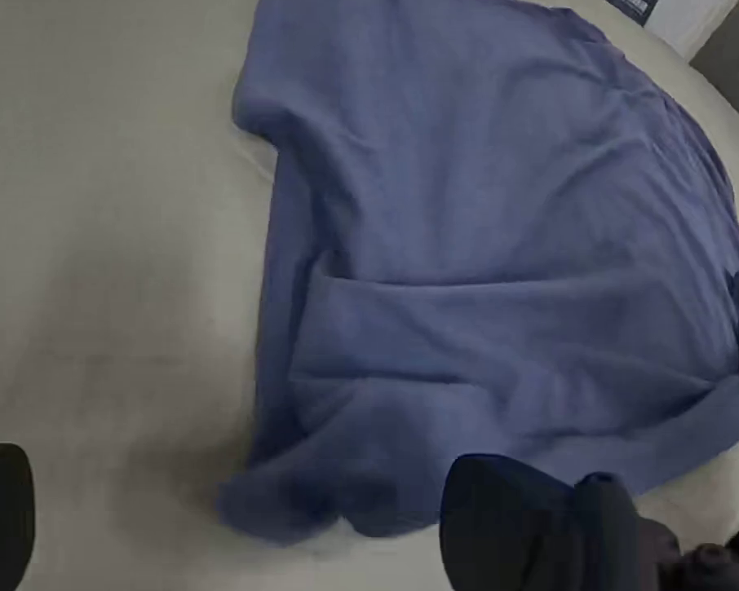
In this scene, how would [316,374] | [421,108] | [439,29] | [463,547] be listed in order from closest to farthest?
[463,547] → [316,374] → [421,108] → [439,29]

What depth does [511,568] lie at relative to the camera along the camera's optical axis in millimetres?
76

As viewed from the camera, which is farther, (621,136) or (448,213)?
(621,136)

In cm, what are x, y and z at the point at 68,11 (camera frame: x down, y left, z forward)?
(-15.5, 15.4, 17.9)

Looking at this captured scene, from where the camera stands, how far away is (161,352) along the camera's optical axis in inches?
5.37

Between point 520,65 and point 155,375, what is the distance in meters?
0.370

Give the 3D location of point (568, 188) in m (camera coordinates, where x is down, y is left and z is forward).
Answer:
(-0.067, -0.137, 0.296)

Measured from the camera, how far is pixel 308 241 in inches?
7.07

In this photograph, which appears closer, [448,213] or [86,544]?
[86,544]

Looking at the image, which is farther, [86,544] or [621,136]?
[621,136]

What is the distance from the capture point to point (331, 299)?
0.542 feet

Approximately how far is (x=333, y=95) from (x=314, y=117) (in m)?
0.030

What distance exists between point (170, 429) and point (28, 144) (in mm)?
126

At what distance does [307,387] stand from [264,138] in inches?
4.51

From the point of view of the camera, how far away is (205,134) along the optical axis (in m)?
0.183

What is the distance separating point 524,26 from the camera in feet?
1.312

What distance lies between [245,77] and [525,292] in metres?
0.173

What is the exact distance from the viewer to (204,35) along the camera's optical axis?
0.698 ft

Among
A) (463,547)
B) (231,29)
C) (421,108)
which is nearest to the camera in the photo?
(463,547)

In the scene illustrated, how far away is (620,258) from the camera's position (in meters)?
0.286

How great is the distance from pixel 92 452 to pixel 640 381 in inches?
10.79

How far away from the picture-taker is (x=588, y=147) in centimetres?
34.0

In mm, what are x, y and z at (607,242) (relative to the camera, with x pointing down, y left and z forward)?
(-31, -161, 289)
